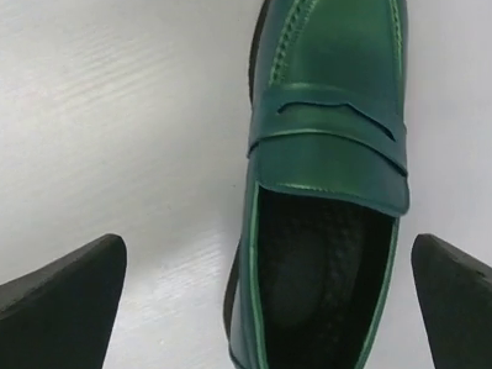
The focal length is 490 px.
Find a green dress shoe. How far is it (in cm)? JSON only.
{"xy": [327, 185], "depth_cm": 22.3}
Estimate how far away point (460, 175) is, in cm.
33.6
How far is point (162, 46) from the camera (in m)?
0.29
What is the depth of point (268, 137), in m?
0.24
